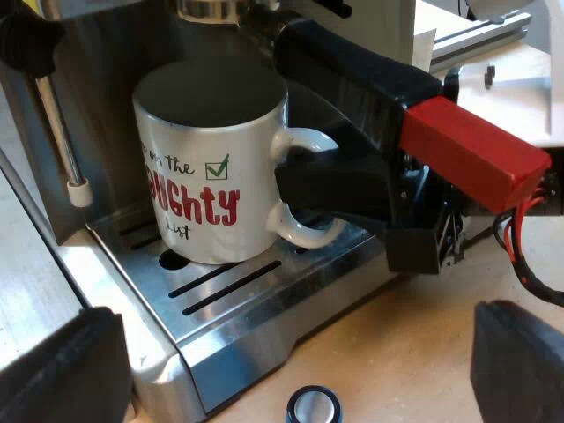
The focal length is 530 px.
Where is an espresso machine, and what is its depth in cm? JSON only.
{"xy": [210, 330], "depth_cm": 28.4}
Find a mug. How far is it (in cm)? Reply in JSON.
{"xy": [216, 136], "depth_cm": 25.3}
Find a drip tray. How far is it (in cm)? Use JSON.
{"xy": [235, 317], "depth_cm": 29.1}
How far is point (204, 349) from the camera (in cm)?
27.7
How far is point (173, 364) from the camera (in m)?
0.270
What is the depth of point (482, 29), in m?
0.654
